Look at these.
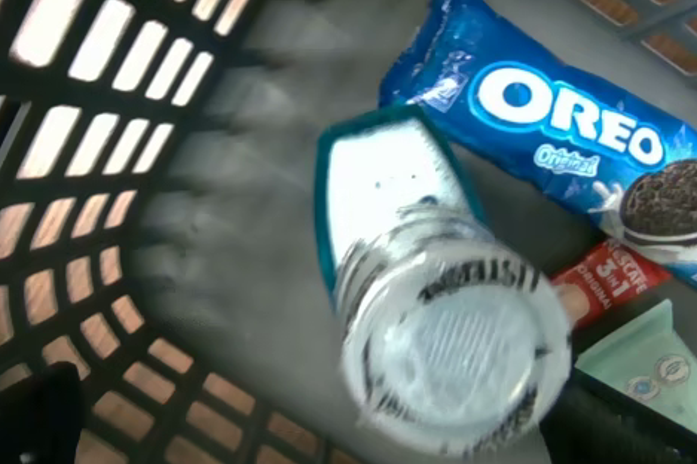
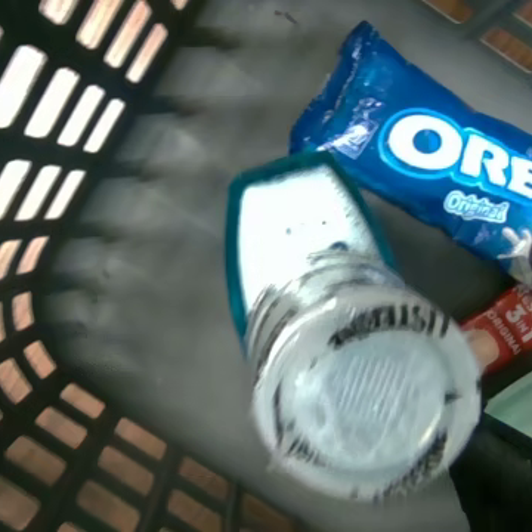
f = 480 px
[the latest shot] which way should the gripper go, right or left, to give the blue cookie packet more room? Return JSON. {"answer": "left"}
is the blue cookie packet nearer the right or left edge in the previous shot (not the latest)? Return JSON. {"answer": "right"}
